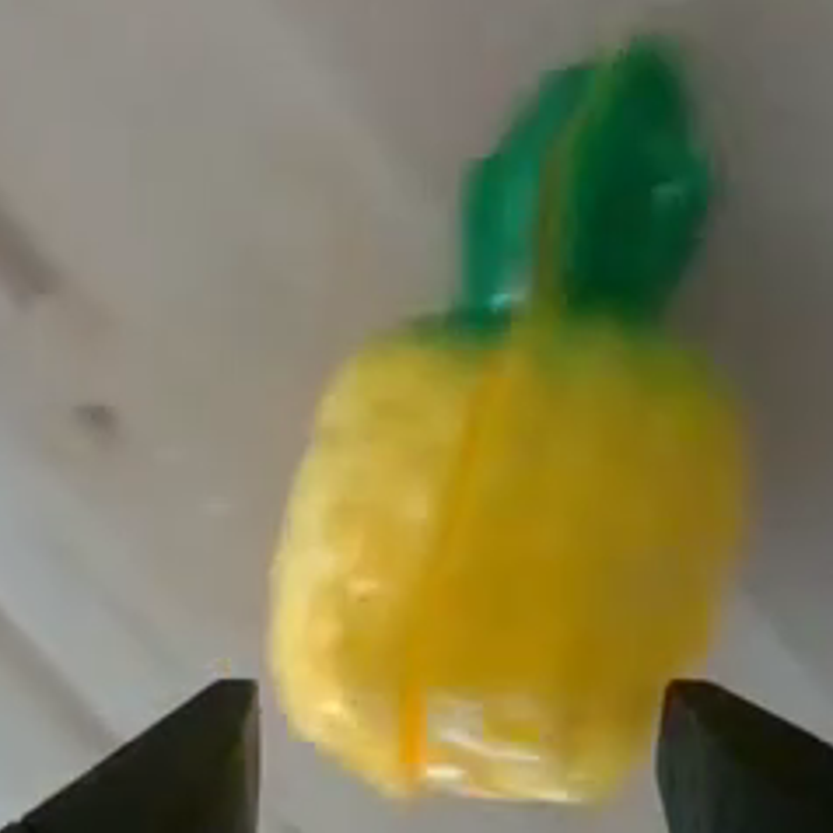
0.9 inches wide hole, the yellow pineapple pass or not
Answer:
no
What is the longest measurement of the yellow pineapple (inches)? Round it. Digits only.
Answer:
3
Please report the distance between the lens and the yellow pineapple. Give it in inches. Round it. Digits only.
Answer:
4
